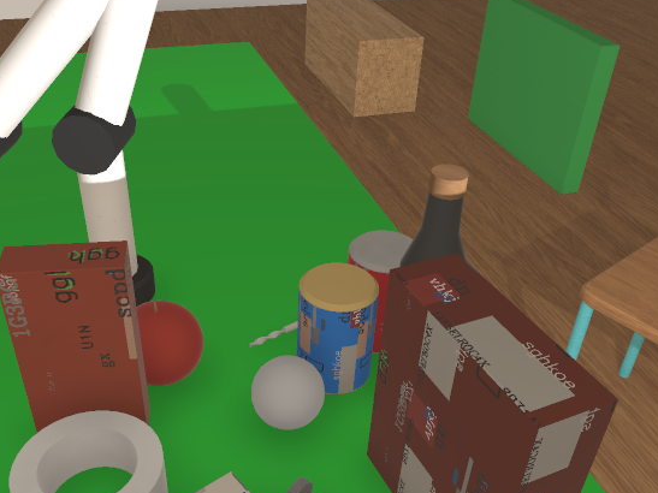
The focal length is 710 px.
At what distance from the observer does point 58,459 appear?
22.31 inches

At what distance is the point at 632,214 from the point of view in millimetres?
2756

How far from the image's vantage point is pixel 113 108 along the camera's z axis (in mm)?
660

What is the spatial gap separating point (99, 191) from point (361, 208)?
398 millimetres

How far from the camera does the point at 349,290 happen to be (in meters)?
0.65

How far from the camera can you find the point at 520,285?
7.628ft

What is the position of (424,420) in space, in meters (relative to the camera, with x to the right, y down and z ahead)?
(0.069, 0.126, 0.514)

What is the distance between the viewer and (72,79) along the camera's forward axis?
4.426 feet

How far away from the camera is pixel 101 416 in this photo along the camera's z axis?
583 mm

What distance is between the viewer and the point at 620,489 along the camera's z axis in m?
1.65

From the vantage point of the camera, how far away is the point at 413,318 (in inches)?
19.63

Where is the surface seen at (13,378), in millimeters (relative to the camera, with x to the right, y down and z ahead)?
(-308, 128, 682)

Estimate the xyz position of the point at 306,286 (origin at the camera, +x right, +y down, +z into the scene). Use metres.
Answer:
(-0.021, 0.037, 0.647)

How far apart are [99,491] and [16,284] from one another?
0.19 m
